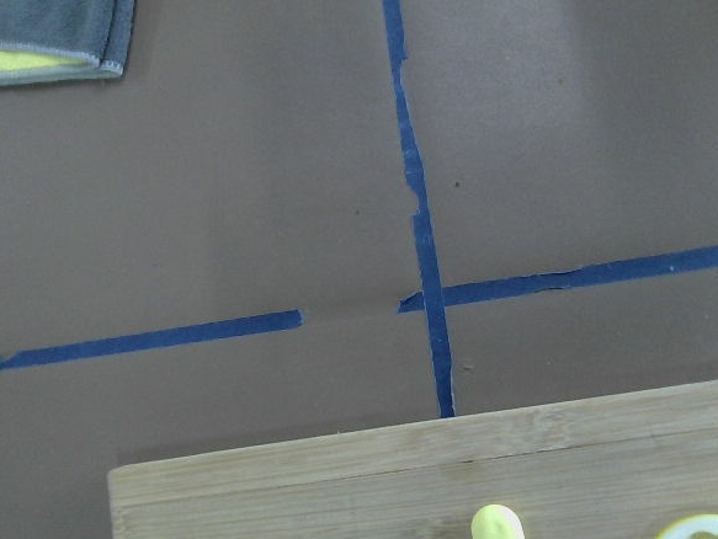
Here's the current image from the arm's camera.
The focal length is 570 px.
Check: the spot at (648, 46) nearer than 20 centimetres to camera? no
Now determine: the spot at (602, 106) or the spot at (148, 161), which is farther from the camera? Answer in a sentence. The farther one is the spot at (148, 161).
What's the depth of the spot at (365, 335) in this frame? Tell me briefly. Roughly 30.2 centimetres from the viewpoint.
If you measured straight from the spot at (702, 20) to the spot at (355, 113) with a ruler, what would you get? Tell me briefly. ~18.0 centimetres
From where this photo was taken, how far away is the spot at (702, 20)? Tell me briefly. Estimated at 28.2 centimetres.
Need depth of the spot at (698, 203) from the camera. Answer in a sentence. The depth is 27.3 centimetres.
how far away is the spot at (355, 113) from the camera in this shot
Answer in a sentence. I'd say 31.8 centimetres.
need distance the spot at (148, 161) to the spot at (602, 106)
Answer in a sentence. I'd say 25.7 centimetres.
